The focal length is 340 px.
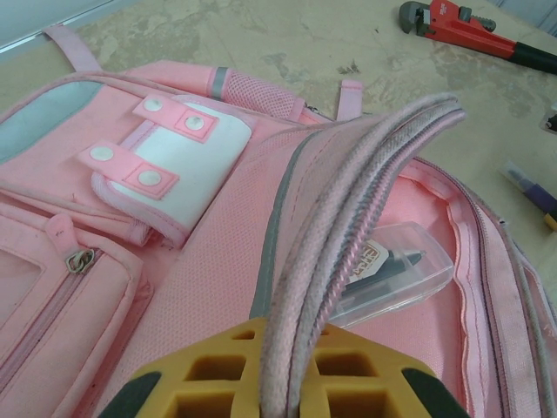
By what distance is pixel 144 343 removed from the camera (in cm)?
15.1

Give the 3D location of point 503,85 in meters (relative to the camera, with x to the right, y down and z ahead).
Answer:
(0.308, -0.163, 0.451)

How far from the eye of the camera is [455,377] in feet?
0.528

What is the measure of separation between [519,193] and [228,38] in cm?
38.5

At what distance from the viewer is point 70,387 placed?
16.9 centimetres

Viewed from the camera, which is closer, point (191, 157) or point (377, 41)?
point (191, 157)

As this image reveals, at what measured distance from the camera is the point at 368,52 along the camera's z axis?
44.9 cm

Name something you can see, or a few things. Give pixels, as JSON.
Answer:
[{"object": "clear plastic case", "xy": [392, 270]}]

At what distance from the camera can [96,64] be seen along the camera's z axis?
379 millimetres

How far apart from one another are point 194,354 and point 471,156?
0.404 meters

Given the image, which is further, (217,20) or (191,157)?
(217,20)

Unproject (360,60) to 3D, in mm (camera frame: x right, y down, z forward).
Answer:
(112, -190, 439)

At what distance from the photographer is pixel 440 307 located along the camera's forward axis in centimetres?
18.0

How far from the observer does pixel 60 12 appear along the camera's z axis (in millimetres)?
434

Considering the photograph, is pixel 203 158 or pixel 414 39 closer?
pixel 203 158

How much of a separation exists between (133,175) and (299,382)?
0.617 feet

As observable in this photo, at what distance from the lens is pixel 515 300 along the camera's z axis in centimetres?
17.1

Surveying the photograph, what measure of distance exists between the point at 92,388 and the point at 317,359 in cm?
15.9
